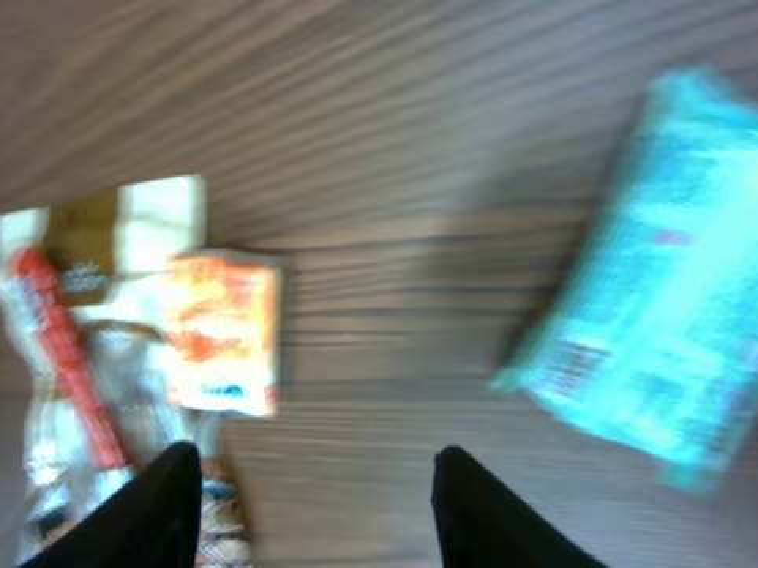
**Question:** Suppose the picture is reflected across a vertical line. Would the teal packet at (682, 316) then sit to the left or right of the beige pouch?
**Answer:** left

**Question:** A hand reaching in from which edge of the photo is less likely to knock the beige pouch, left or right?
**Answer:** right

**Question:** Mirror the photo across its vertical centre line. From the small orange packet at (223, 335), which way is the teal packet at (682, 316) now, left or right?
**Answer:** left

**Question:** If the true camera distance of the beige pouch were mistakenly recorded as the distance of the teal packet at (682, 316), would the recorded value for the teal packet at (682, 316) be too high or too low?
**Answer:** too high

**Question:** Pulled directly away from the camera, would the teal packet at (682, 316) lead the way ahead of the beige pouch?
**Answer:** no

